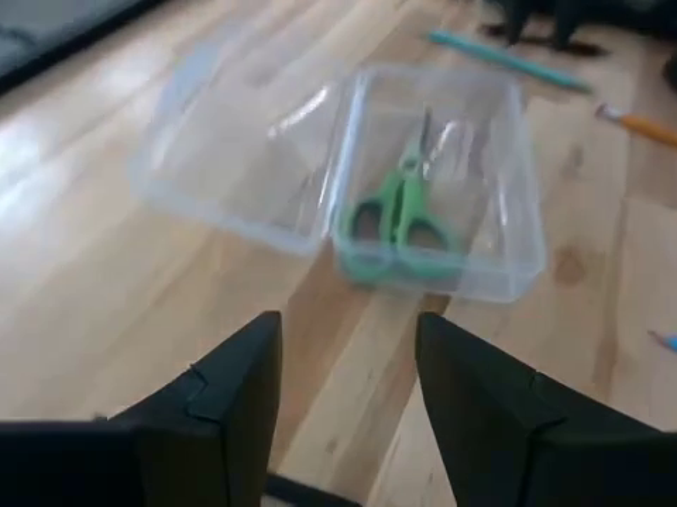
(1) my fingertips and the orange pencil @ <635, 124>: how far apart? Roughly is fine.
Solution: 43 centimetres.
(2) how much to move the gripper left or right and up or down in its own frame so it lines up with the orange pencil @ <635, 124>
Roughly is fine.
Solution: Right: 28 centimetres / up: 3 centimetres.
